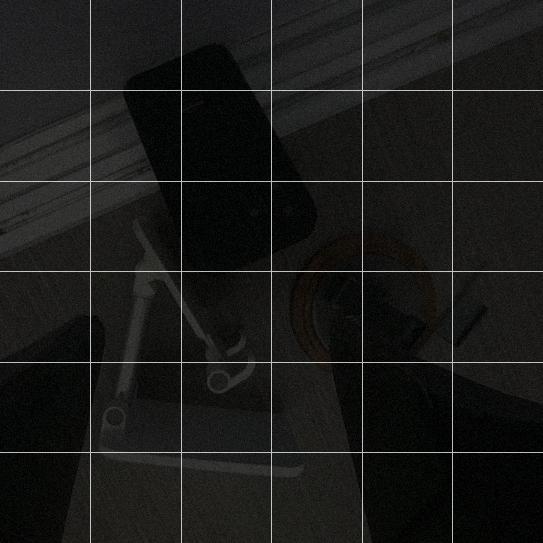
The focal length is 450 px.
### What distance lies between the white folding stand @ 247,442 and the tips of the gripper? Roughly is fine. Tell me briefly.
About 122mm from the white folding stand @ 247,442.

